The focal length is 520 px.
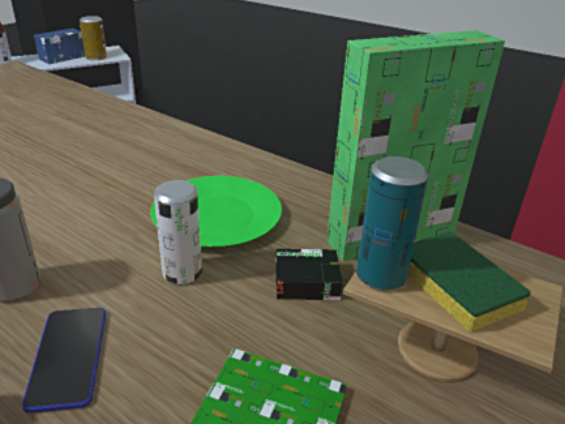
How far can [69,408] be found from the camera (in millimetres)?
519

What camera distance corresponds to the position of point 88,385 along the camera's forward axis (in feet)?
1.760

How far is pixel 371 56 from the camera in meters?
0.585

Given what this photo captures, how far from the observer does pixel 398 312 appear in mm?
529

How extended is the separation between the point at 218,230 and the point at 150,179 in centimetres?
20.7

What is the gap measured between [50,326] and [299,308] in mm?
299

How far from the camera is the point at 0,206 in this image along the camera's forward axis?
578mm

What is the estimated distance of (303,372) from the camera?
22.17 inches

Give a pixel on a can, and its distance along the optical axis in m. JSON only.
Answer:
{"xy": [179, 231], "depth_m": 0.635}

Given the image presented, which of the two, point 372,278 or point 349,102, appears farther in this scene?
point 349,102

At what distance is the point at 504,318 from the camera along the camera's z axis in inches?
20.59

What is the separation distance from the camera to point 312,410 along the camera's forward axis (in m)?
0.524

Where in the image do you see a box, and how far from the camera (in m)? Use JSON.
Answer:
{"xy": [308, 274], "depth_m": 0.669}

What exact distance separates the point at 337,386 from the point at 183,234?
253 mm

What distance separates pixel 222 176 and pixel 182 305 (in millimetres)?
304

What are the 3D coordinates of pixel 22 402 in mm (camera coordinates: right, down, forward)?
(-261, 192, 516)

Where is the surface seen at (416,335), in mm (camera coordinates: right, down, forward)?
(157, 145, 618)
